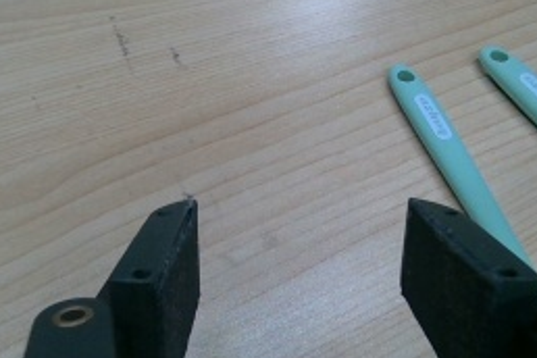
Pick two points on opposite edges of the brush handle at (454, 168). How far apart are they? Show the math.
Actual size ≈ 1.4 cm
Endpoints: (442, 176), (473, 158)
Size in the image = √((473 − 442)² + (176 − 158)²) = 36 px
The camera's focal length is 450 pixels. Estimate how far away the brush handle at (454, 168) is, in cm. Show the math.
Depth = focal length × actual size ÷ size in the image = 450 × 1.4 ÷ 36 = 17.5 cm
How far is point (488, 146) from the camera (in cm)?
18.6
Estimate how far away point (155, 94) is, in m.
0.20
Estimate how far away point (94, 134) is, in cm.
18.5
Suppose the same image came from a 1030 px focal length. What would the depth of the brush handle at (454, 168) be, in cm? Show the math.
Depth = focal length × actual size ÷ size in the image = 1030 × 1.4 ÷ 36 = 40.1 cm
